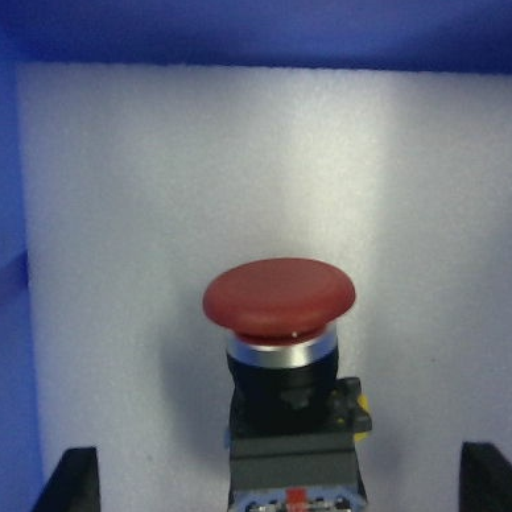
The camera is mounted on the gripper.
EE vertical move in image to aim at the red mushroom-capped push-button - Up.
